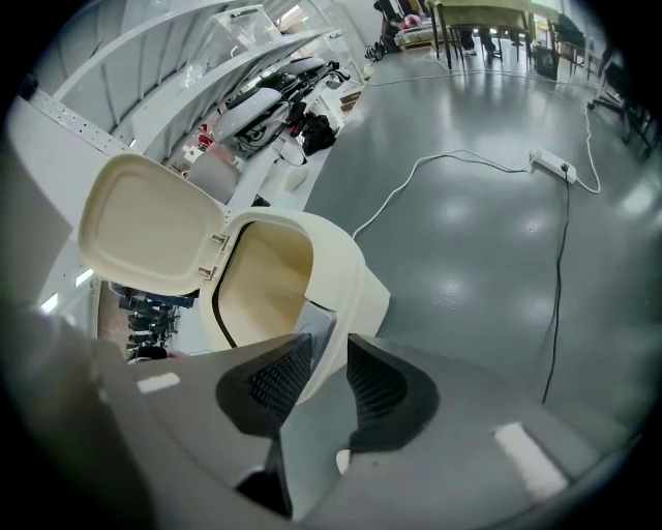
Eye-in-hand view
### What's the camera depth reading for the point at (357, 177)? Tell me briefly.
The point at (357, 177) appears at a camera distance of 68.8 centimetres.

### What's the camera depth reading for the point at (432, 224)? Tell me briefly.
The point at (432, 224) appears at a camera distance of 45.4 centimetres.

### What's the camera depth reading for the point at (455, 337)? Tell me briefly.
The point at (455, 337) appears at a camera distance of 33.0 centimetres.

